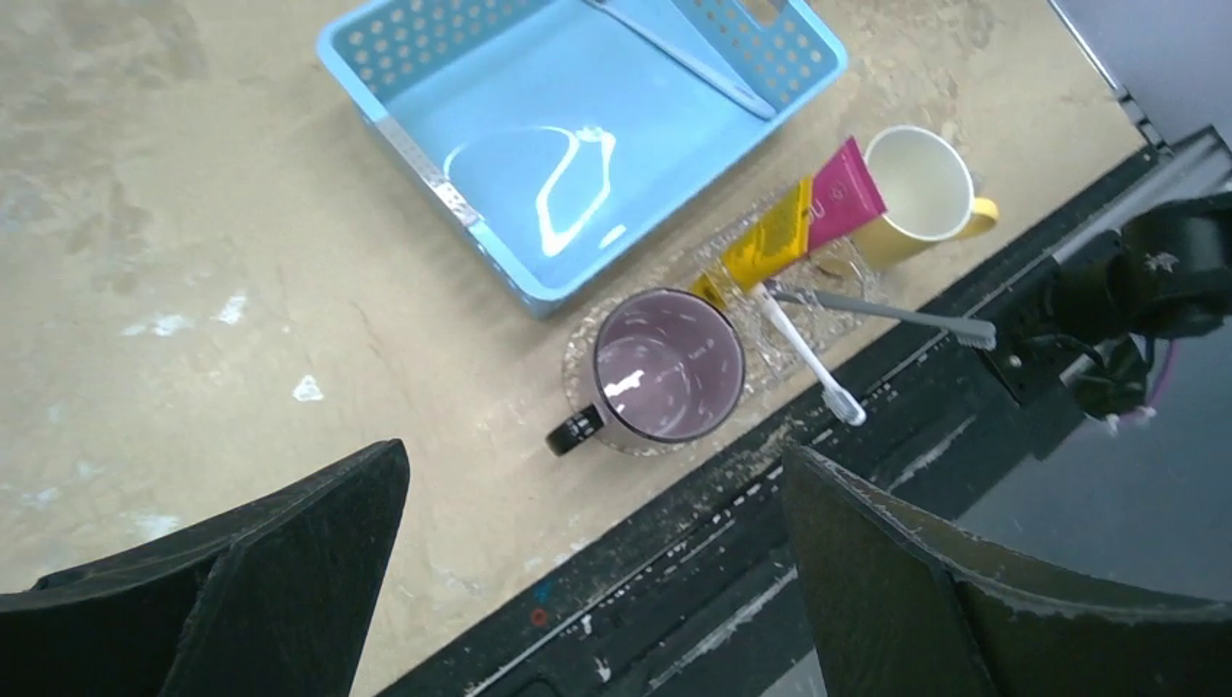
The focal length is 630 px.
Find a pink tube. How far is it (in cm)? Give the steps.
Location: (843, 196)
Endpoints: (820, 170), (850, 233)
Size in the image = √((850 − 820)² + (233 − 170)²) = 70 px
Real size ≈ 4.0 cm
Depth = focal length × real size / size in the image = 630 × 4.0 / 70 = 36.0 cm
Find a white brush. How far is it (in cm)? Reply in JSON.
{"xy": [807, 355], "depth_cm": 37.0}
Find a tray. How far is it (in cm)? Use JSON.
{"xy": [862, 270], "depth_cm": 40.1}
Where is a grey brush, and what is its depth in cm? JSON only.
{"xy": [894, 312], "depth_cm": 37.3}
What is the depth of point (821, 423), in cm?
46.9
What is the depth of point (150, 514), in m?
0.36
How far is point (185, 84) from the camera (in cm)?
41.5
